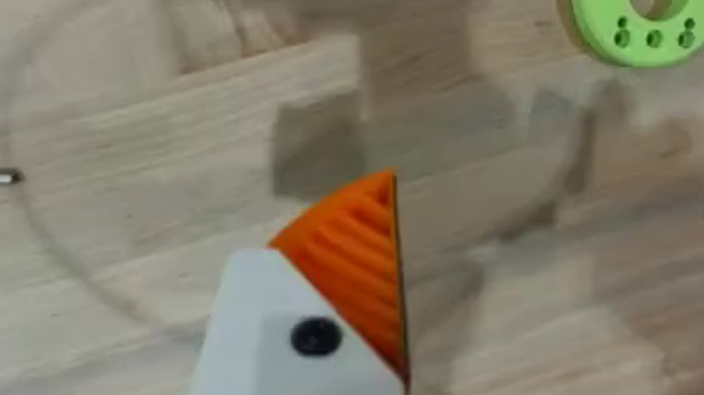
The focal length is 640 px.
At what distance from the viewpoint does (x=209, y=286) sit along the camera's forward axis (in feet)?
1.243

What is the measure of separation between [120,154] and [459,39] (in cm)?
20.2

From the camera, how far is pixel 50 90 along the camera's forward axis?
1.186 feet

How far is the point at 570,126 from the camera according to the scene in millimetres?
378

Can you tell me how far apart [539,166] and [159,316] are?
24.0 cm

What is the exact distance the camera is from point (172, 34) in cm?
36.0

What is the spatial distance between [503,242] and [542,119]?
0.078 m

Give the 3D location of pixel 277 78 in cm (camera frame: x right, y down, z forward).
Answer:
(-4.1, -6.7, 36.6)

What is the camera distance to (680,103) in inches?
14.92

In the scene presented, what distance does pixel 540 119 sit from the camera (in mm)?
377

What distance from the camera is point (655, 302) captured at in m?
0.398

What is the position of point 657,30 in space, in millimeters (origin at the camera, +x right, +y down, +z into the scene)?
(173, -94, 353)

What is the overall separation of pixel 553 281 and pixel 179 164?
23.4 centimetres

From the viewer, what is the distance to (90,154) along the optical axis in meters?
0.367

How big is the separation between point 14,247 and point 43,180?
0.041 metres

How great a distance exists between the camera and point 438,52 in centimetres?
36.8

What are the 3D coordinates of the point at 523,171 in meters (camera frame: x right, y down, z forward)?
(0.103, -0.015, 0.381)

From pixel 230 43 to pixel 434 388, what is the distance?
240mm
